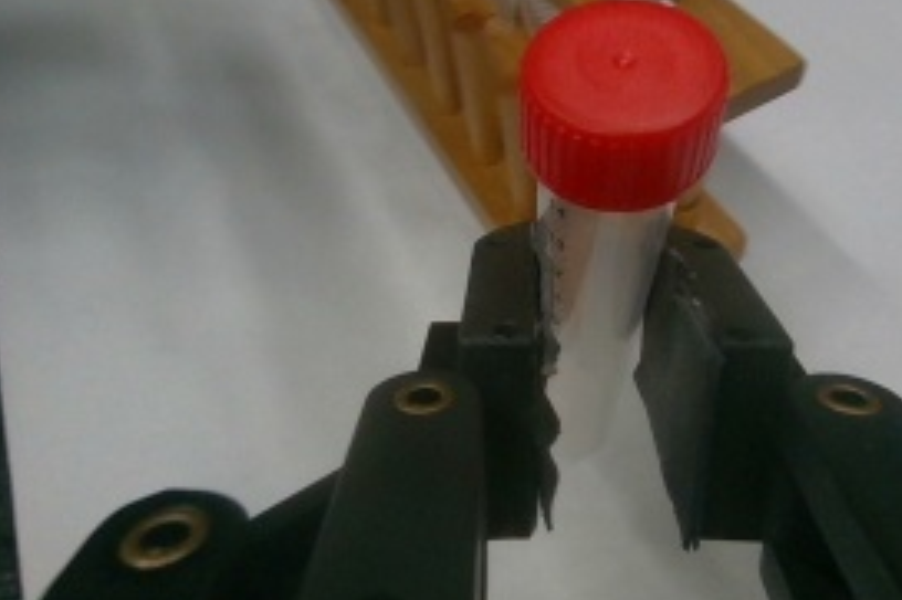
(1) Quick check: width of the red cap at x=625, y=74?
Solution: 0.6 in.
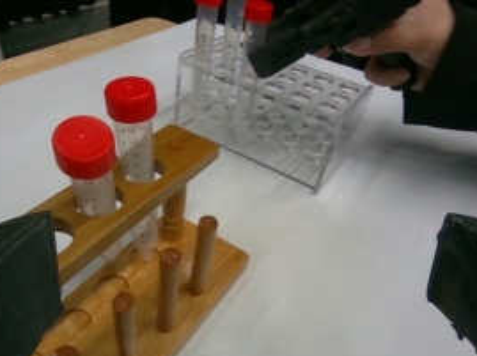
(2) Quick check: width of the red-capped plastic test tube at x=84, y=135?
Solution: 0.7 in.
